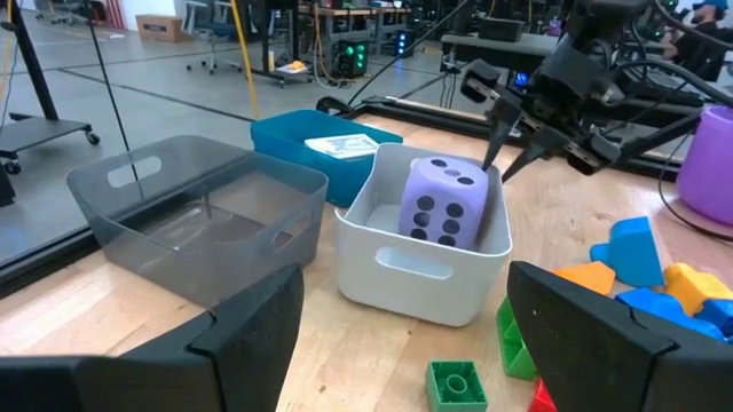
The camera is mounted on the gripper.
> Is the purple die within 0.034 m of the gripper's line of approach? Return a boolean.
False
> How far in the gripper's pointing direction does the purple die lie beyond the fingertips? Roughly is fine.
0.24 m.
